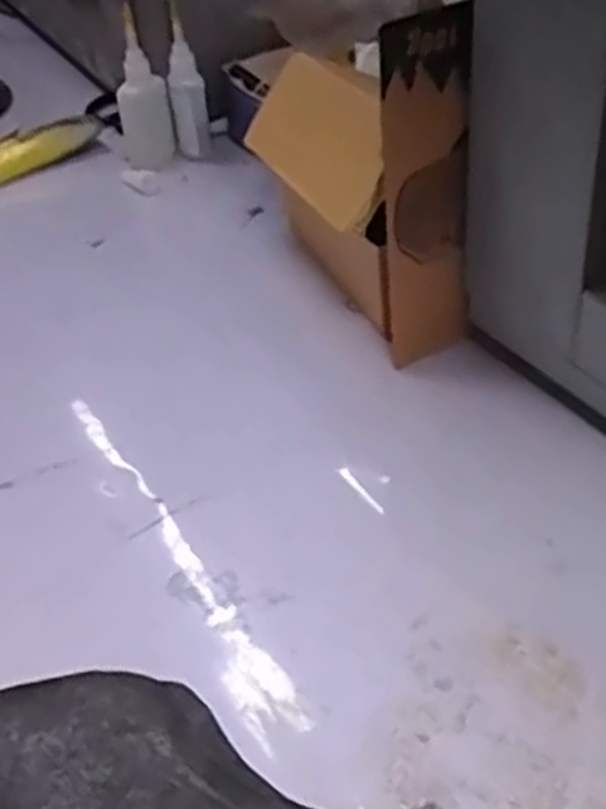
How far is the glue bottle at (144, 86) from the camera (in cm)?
82.9
